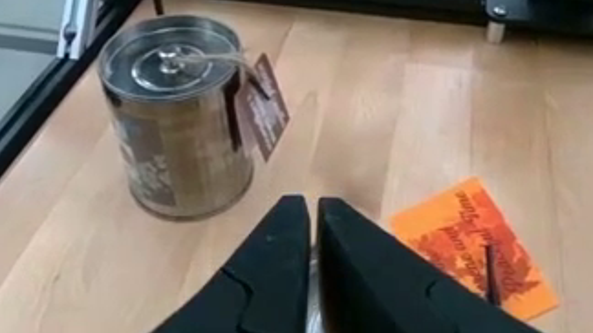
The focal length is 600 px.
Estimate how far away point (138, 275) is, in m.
0.315
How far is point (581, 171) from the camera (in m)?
0.350
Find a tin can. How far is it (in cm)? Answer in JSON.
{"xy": [172, 88], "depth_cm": 29.1}
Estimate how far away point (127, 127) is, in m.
0.303
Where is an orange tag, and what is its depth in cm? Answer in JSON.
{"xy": [449, 227], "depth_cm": 20.3}
